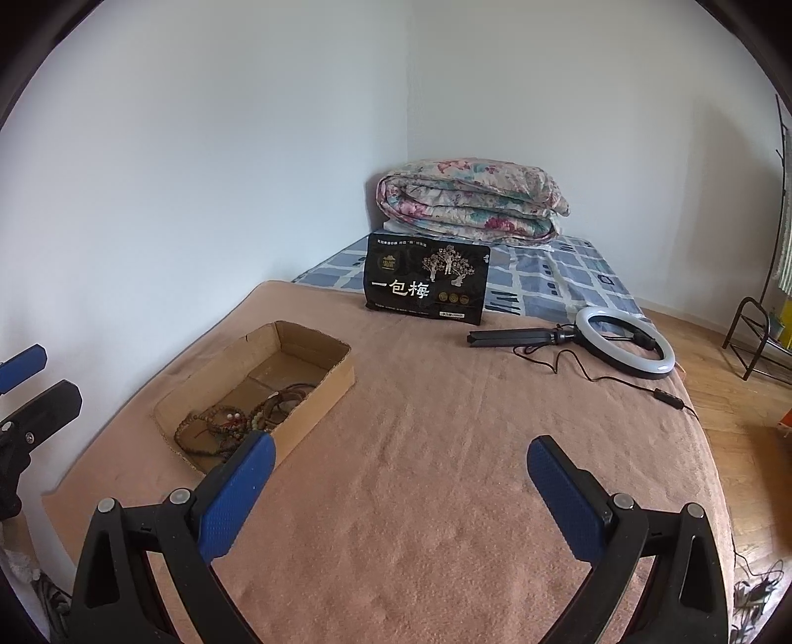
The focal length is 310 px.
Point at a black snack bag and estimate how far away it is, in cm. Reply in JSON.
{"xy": [414, 276], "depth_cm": 57.0}
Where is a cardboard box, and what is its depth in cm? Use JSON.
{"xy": [281, 354], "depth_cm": 48.8}
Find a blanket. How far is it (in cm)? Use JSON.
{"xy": [476, 199], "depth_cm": 103.2}
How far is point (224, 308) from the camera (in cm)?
61.3
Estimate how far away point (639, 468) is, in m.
0.283
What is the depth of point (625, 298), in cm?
74.7
